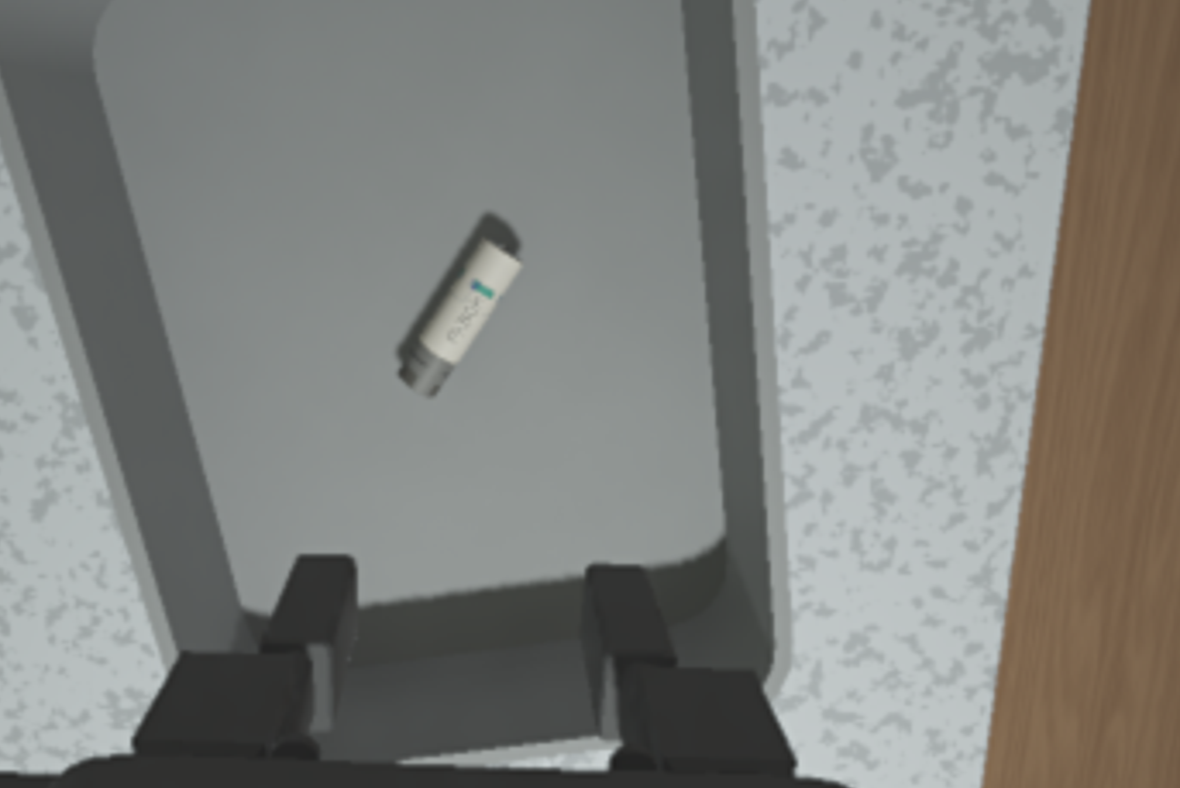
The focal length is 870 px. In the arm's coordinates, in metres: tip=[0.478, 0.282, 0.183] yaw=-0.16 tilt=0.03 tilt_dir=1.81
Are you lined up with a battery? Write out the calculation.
Battery: pixel (459, 318)
Going straight down, the gripper lands at: (485, 325)
Gap right in the image ≈ -0.010 m
Gap up in the image ≈ 0.006 m
Image right, in the arm's axes = (cos(yaw), sin(yaw)) = (cos(-0.16), sin(-0.16)) = (0.987, -0.159)
Image up, in the arm's axes = (-sin(yaw), cos(yaw)) = (0.159, 0.987)
Move = gap right × image right + gap up × image up = -0.010 × (0.987, -0.159) + 0.006 × (0.159, 0.987) = (-0.009, 0.008) m
Goal = tip + move = (0.478, 0.282) + (-0.009, 0.008) = (0.469, 0.290) m
Distance to move = √((-0.009)² + 0.008²) = 0.012 m
Lined up (within 0.02 m)? 0.012 < 0.02, so yes
